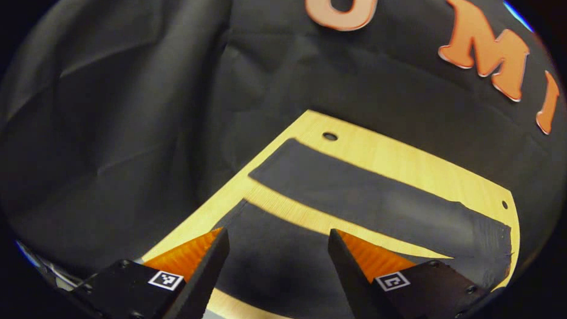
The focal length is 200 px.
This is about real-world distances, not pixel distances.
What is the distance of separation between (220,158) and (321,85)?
0.582 metres

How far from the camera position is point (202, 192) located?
0.926 metres

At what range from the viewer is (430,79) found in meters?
0.430

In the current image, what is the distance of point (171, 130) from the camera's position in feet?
2.086

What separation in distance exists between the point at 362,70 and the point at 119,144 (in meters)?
0.867

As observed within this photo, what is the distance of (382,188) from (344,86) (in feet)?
1.355

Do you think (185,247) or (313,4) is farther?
(313,4)

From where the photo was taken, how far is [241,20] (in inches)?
21.31

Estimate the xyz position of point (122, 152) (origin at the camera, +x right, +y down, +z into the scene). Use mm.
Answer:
(-552, -20, 500)

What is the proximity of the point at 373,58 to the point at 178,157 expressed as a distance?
2.752ft

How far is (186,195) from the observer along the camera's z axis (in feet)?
2.745

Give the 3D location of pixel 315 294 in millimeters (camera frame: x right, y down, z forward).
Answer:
(52, 250, 241)

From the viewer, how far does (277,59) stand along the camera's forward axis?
2.152ft

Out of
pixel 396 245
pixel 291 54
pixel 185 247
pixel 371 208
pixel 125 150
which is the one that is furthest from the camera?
pixel 291 54

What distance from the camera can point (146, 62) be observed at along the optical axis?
429mm

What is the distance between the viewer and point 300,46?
0.588 metres

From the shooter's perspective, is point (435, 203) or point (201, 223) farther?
point (435, 203)

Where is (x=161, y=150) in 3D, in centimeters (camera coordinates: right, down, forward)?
(-46.5, -3.4, 63.5)

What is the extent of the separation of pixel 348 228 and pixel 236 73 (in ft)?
2.415

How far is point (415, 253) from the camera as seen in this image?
1.012 ft

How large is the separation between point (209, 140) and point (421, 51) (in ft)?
2.983

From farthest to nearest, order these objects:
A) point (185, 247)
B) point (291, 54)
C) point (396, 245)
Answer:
point (291, 54) > point (396, 245) > point (185, 247)
